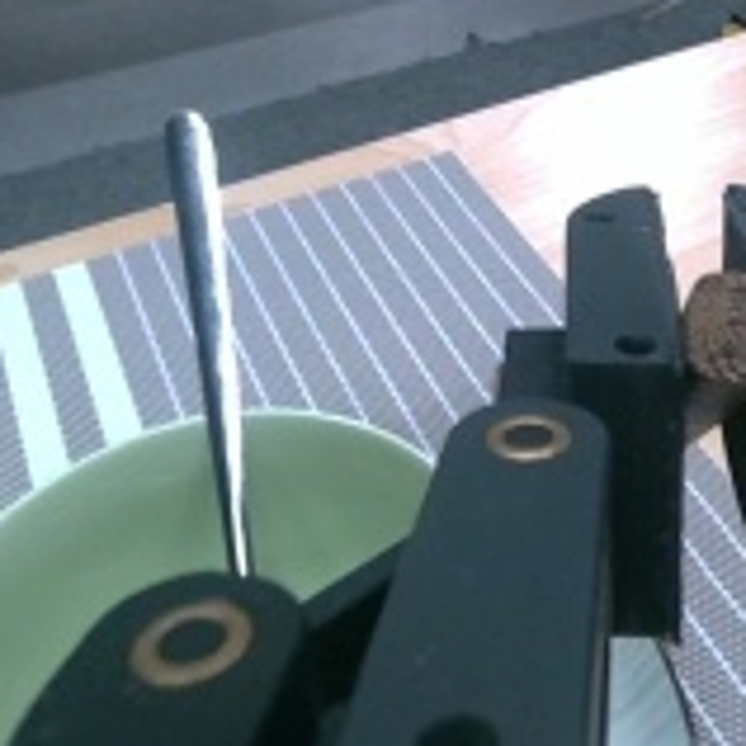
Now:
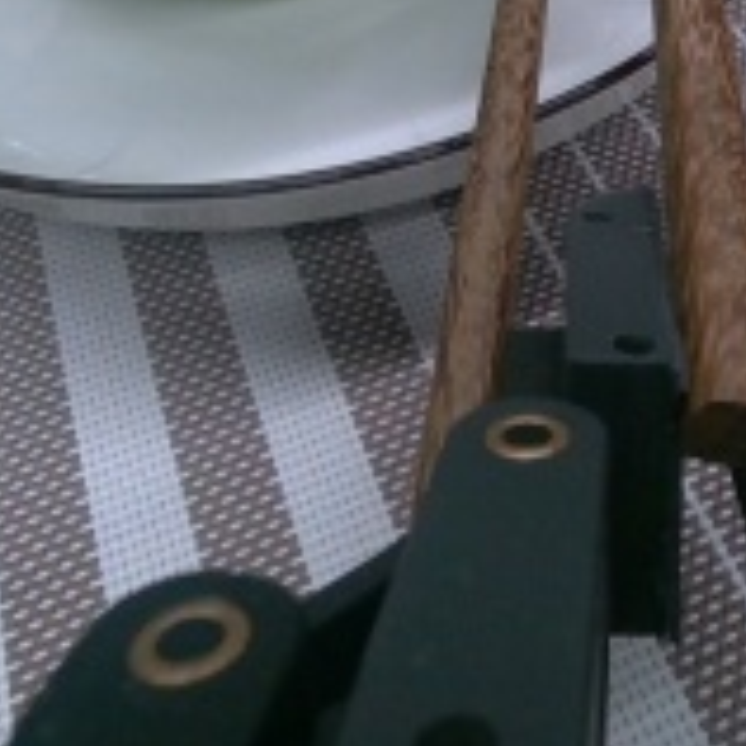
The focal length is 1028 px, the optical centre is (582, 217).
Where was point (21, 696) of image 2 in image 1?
out of view
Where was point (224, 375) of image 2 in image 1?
out of view
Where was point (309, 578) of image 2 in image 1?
out of view
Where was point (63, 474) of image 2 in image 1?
out of view
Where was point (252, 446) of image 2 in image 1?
out of view
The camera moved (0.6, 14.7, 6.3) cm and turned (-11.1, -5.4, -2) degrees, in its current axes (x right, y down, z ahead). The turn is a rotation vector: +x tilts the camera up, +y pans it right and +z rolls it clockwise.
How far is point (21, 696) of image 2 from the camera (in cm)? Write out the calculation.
In image 1: out of view, so can't triangulate
Estimated depth ≈ 11.4 cm
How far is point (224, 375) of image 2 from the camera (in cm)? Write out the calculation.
In image 1: out of view, so can't triangulate
Estimated depth ≈ 14.0 cm
